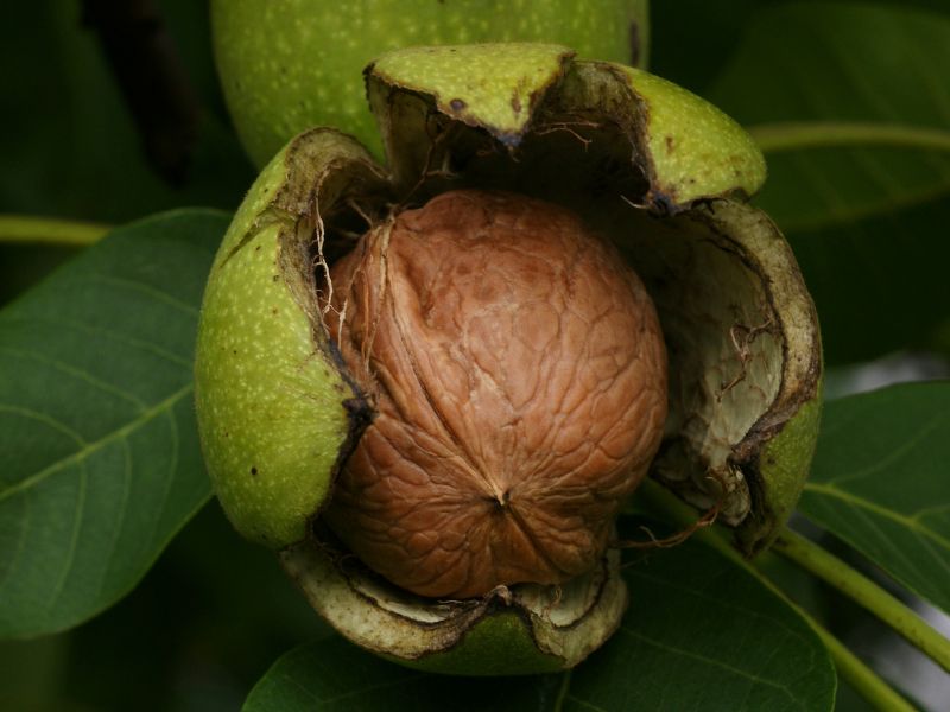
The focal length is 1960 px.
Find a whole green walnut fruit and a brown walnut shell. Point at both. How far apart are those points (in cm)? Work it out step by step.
Whole green walnut fruit: at (432, 362), depth ≈ 17.2 cm
Brown walnut shell: at (494, 393), depth ≈ 17.0 cm
Gap across the image ≈ 0.6 cm
Depth gap = 17.2 - 17.0 = 0.2 cm
Total distance = √(gap across the image² + depth gap²) = √(0.6² + 0.2²) = 0.6 cm
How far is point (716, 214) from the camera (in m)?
0.18
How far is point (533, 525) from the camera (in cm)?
16.9
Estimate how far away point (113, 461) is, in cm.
20.4
